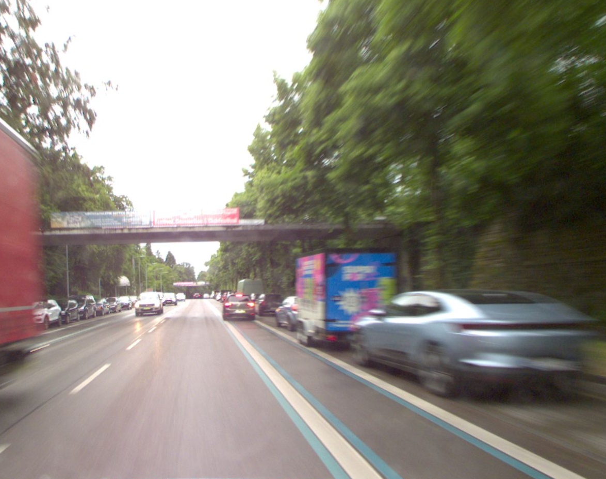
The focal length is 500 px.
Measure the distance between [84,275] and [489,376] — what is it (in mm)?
49882

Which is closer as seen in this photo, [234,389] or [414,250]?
[234,389]

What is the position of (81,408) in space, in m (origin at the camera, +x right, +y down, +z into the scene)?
(-2.90, 2.17, 5.92)

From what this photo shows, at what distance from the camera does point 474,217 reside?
21986 millimetres

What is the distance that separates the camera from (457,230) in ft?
85.9

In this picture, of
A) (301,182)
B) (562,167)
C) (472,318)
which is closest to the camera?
(472,318)

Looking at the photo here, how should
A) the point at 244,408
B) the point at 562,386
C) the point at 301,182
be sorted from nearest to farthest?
the point at 244,408 < the point at 562,386 < the point at 301,182

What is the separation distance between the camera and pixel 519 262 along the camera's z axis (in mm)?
22059

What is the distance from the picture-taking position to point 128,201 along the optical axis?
47.4 metres

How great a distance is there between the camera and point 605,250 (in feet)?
59.2

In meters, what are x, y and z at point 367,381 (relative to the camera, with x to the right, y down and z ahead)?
(0.96, 2.33, 8.55)

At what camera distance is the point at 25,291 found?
6.79 meters

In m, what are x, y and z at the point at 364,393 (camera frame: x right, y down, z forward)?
(0.83, 2.26, 7.66)

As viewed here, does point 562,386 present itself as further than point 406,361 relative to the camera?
No

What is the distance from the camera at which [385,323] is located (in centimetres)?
952

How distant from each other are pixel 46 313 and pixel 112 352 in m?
4.81

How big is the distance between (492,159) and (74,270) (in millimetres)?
36178

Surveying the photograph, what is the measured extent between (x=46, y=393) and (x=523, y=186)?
19.0 m

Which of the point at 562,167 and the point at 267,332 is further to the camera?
the point at 562,167

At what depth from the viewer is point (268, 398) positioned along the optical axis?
696 centimetres

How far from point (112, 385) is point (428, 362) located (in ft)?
16.1

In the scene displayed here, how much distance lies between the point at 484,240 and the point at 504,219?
235 centimetres

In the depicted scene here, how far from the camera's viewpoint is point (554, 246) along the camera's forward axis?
2023 cm
